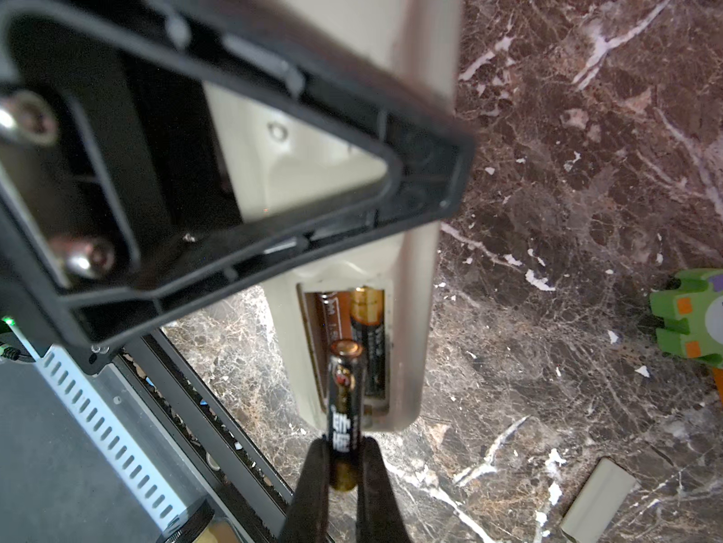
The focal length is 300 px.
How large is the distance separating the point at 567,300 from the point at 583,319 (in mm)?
16

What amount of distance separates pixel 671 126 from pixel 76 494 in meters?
0.559

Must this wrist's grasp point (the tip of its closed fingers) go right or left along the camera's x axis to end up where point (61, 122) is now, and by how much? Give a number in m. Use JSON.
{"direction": "left", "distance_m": 0.037}

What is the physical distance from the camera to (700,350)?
194mm

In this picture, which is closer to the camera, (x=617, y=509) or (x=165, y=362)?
(x=617, y=509)

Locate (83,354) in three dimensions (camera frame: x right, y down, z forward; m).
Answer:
(-0.255, 0.071, 0.258)

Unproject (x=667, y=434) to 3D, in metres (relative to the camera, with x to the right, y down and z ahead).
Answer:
(0.203, 0.102, 0.215)

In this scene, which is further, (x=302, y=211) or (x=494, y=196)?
(x=494, y=196)

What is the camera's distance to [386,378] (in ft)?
0.328

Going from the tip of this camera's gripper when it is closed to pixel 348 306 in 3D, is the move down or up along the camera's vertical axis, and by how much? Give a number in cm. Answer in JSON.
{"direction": "up", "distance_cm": 4.4}

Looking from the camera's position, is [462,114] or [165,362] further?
[165,362]

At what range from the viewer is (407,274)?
3.05 inches

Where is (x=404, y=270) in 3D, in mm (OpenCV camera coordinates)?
(10, 0, 76)

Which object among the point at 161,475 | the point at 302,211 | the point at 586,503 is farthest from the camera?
the point at 161,475

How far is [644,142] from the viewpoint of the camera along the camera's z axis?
21.0cm

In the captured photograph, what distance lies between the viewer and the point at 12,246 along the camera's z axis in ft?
0.143

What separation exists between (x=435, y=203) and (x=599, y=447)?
25.4cm

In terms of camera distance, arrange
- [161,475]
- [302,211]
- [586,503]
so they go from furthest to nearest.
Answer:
[161,475], [586,503], [302,211]

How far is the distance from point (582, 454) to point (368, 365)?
0.714 feet

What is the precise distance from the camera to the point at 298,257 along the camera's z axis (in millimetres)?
61

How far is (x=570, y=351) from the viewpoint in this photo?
0.220 m

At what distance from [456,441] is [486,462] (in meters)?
0.025

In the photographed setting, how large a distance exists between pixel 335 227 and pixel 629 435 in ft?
0.881

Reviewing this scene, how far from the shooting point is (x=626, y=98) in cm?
21.1

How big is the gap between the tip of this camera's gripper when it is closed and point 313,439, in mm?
173

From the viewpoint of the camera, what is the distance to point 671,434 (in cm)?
21.5

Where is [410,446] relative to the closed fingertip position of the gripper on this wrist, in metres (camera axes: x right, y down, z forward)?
(0.045, 0.073, 0.143)
